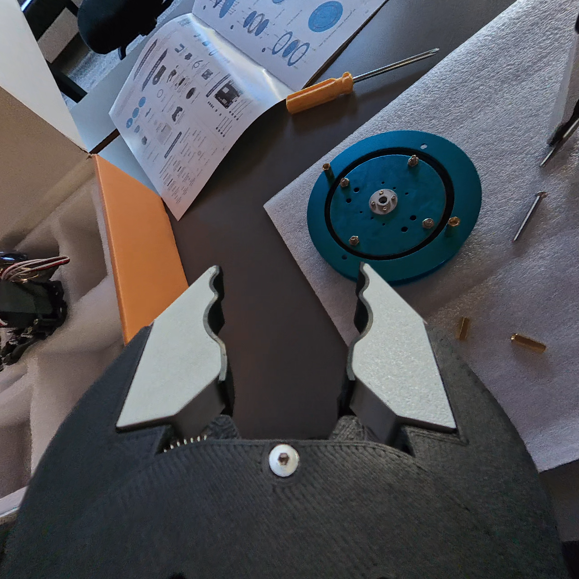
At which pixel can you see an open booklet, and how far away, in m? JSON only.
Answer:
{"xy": [187, 119], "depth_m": 0.319}

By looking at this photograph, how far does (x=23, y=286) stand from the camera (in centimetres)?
23.4

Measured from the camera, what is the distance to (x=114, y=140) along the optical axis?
1.357 feet

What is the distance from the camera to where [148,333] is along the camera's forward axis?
0.087 m

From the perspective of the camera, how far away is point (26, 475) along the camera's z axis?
12.38 inches

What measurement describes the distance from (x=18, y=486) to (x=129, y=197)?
0.374 metres

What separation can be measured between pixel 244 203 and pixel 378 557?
0.924 feet

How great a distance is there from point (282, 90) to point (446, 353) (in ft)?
1.074

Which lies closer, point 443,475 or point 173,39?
point 443,475

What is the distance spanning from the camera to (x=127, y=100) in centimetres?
39.0

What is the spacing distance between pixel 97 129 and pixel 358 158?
0.500 m

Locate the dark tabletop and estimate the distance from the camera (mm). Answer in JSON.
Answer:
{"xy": [267, 344], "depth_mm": 231}

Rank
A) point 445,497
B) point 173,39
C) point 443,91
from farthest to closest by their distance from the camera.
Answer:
point 173,39, point 443,91, point 445,497

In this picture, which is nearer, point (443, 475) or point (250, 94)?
point (443, 475)

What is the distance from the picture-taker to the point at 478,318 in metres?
0.169

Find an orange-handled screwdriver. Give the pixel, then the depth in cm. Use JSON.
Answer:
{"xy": [319, 92], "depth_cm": 24.9}

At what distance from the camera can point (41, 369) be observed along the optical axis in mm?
247

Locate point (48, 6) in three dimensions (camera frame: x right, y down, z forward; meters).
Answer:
(-0.822, -0.962, 0.844)

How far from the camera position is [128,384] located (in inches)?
2.76

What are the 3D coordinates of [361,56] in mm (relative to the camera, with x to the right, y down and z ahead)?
(74, -239, 253)
